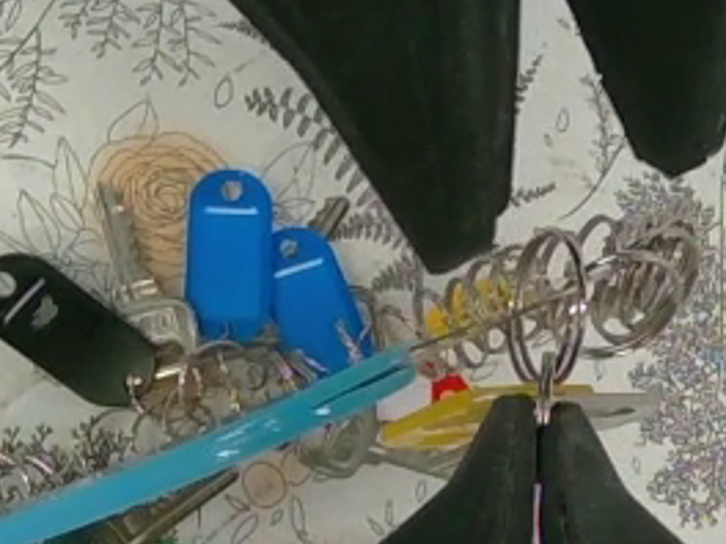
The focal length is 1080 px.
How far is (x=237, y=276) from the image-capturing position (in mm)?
293

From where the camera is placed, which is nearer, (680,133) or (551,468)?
(551,468)

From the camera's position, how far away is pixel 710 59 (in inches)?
5.24

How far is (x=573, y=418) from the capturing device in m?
0.13

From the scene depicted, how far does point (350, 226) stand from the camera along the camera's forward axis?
31.5 centimetres

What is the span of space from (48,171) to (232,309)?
0.190 ft

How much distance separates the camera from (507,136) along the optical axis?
4.40 inches

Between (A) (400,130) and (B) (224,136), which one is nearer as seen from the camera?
(A) (400,130)

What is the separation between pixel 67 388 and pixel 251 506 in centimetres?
5.5

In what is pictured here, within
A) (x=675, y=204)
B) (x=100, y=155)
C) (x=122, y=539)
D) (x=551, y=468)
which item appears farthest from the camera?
(x=675, y=204)

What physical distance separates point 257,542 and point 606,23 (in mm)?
189

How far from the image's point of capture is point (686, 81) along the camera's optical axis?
0.14 meters

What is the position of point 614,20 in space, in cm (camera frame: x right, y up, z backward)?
(3.4, 3.4, -14.4)

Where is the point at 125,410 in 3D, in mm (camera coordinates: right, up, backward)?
(-59, -35, -286)

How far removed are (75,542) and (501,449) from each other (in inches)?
6.95

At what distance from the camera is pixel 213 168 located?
0.31 meters

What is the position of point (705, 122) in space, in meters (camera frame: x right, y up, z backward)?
(0.045, 0.020, -0.138)

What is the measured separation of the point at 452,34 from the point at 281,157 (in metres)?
0.21

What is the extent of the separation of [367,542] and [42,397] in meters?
0.09

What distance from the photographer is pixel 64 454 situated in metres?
0.28

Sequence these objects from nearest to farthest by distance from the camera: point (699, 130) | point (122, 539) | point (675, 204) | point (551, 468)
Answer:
point (551, 468), point (699, 130), point (122, 539), point (675, 204)

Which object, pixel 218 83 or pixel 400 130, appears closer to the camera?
pixel 400 130

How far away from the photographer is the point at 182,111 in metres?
0.31
